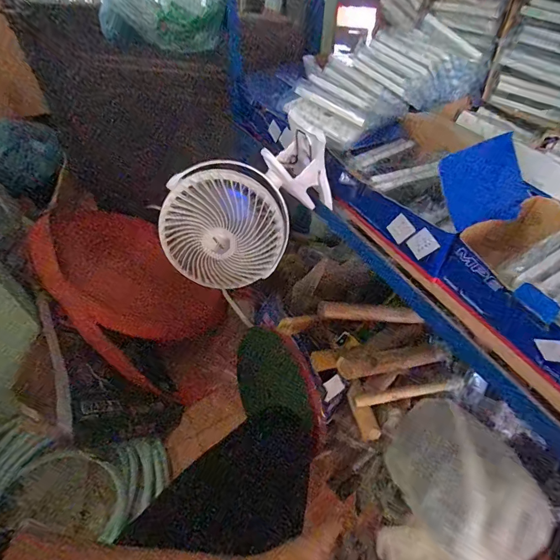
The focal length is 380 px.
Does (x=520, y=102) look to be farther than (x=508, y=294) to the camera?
Yes

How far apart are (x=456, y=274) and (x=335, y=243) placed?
515 millimetres

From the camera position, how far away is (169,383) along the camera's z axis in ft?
3.670

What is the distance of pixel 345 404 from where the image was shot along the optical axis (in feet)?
2.675

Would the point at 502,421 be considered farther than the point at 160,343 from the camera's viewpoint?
No

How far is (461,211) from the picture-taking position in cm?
42.4

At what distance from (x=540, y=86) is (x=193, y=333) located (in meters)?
0.990

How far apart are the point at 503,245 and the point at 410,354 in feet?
1.364

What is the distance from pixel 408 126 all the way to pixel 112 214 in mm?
711

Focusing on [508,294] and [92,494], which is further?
[92,494]

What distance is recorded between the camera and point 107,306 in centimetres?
100.9

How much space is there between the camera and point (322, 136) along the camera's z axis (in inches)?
19.55

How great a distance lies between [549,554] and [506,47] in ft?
2.794

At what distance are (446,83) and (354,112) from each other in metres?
0.193

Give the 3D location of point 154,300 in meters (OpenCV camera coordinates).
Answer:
(-0.358, 0.060, 1.078)

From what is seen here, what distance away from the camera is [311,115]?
58.0 centimetres

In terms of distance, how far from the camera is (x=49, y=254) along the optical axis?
94.7cm

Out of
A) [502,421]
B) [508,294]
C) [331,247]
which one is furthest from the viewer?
[331,247]

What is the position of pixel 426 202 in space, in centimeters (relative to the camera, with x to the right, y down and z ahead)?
(20.4, -10.7, 52.5)

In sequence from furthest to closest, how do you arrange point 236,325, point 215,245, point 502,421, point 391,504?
point 236,325, point 502,421, point 215,245, point 391,504

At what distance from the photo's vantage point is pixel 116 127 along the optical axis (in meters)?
0.756

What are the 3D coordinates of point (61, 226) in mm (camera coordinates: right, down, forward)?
(-532, -130, 920)

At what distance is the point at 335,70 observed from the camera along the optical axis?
61.7 cm
